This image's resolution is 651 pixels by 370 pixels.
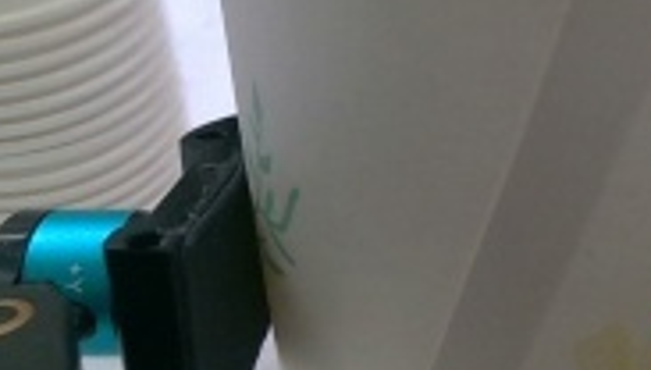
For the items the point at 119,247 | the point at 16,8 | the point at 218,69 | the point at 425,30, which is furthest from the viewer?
the point at 218,69

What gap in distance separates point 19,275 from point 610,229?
5.7cm

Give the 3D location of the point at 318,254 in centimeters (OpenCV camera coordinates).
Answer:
(0.0, 0.6, 7.4)

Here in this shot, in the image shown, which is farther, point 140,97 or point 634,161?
point 140,97

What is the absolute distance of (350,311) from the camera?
7.4 cm

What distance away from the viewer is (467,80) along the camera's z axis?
0.056 m

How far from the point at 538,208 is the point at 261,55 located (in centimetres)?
2.7

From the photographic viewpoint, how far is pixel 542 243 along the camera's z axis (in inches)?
2.42

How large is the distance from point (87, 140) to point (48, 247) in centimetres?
12.2

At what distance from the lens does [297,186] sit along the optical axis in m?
0.072

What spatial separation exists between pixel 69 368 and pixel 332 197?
2.5 centimetres

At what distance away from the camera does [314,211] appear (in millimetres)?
72

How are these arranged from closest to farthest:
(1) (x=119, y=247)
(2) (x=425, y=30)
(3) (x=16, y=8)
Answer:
(2) (x=425, y=30) → (1) (x=119, y=247) → (3) (x=16, y=8)

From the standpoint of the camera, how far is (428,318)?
0.226 feet

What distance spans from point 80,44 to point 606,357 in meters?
0.151

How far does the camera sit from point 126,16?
19.3 cm

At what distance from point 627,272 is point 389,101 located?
2.5 centimetres

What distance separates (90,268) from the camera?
0.082 meters

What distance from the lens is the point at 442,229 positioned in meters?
0.063

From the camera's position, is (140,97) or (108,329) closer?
(108,329)

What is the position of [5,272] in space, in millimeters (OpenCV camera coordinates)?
(-31, 9, 82)

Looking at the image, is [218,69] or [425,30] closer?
[425,30]

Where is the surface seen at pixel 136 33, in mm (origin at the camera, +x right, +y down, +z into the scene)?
(-46, -38, 198)
